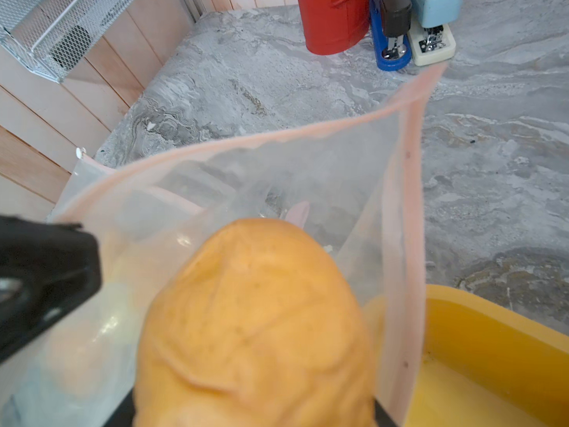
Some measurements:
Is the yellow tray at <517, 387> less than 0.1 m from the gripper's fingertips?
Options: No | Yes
No
